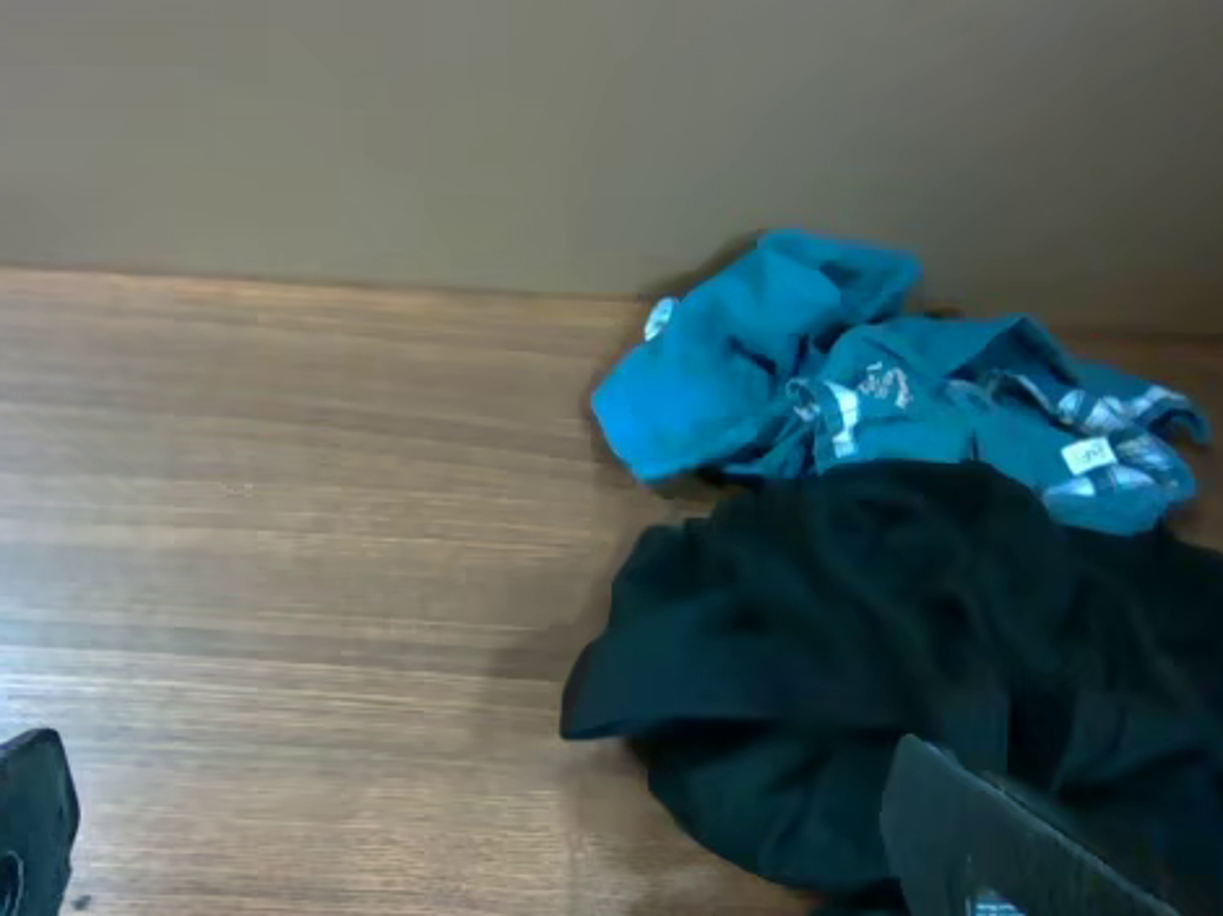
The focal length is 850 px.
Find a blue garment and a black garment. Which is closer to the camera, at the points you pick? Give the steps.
Blue garment: pixel (787, 381), depth ~ 47.2 cm
Black garment: pixel (880, 607), depth ~ 32.8 cm
Comparison: 32.8 < 47.2
Answer: black garment
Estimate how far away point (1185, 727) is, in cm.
28.5
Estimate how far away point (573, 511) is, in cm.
45.1
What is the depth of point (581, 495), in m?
0.456
